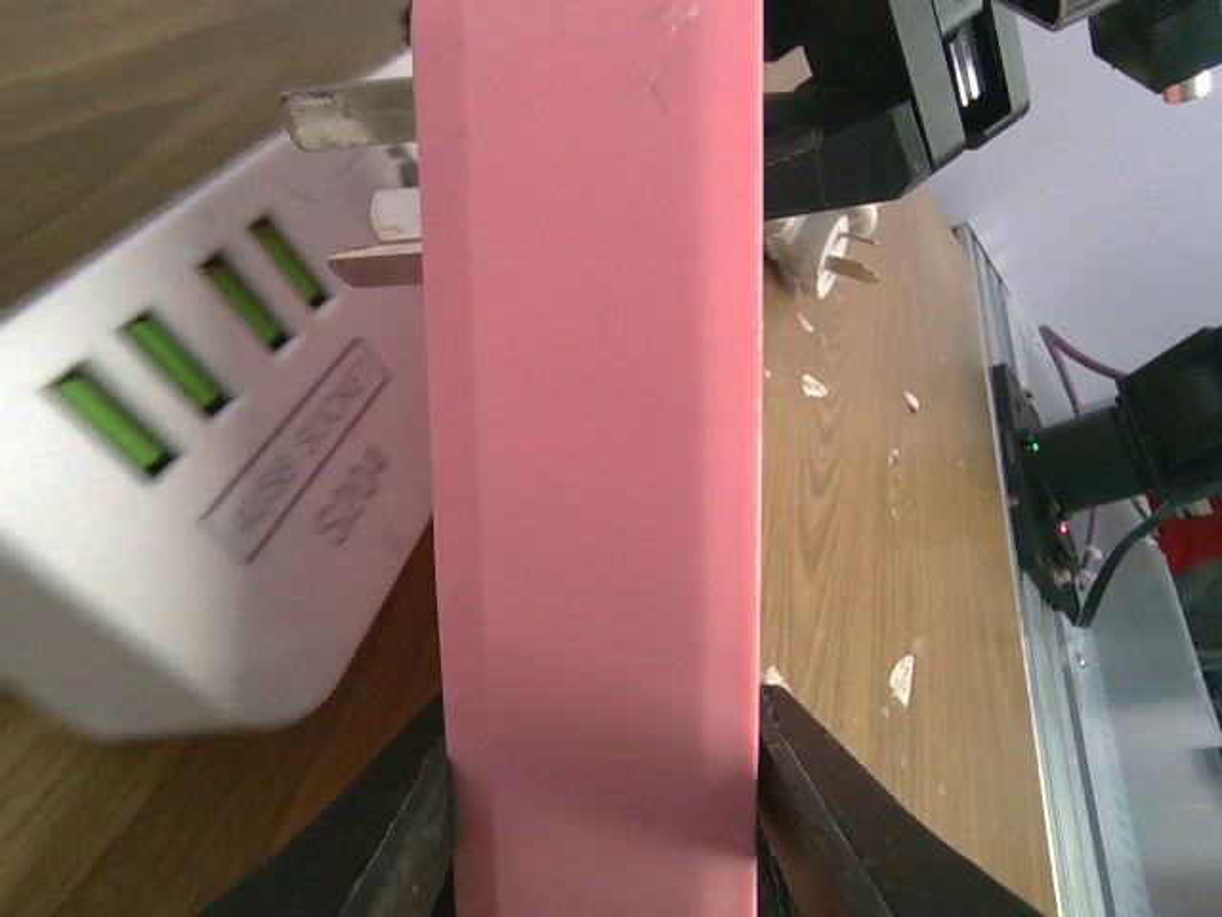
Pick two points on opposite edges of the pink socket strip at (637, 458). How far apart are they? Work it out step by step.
Physical size ≈ 2.8 cm
Edge pixels: (434, 458), (758, 458)
Apparent size = 758 - 434 = 324 px
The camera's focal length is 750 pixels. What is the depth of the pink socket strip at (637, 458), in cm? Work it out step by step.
Distance from the camera = focal length × physical size / apparent size = 750 × 2.8 / 324 = 6.5 cm
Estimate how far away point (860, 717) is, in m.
0.242
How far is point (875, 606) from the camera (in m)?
0.278
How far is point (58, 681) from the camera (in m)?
0.089
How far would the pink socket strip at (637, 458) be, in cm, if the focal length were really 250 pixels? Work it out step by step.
Distance from the camera = focal length × physical size / apparent size = 250 × 2.8 / 324 = 2.2 cm
